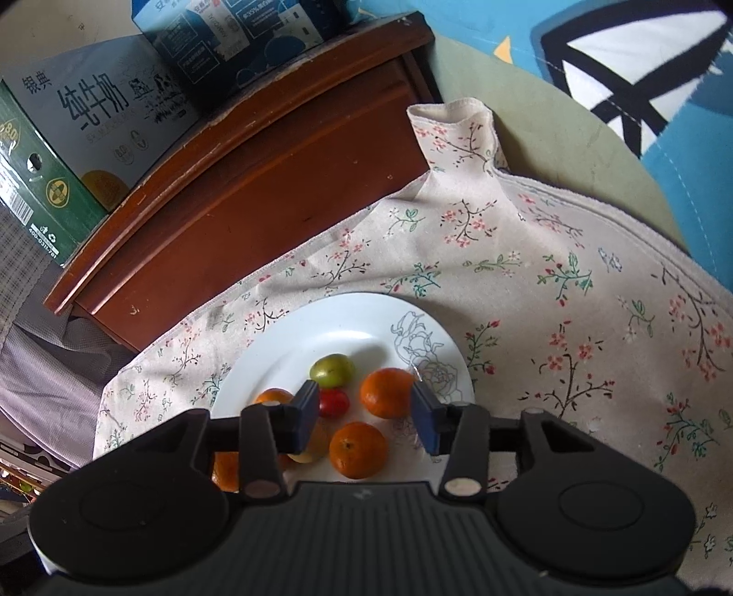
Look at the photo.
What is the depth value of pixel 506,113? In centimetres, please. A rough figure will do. 18 cm.
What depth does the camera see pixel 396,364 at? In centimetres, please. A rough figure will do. 22 cm.
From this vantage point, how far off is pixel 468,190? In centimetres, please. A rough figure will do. 28 cm.
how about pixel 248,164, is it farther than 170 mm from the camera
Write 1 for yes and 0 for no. 1
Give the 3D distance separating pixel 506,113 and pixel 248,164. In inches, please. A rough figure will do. 8 in.
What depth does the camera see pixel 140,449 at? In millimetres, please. 62 mm.
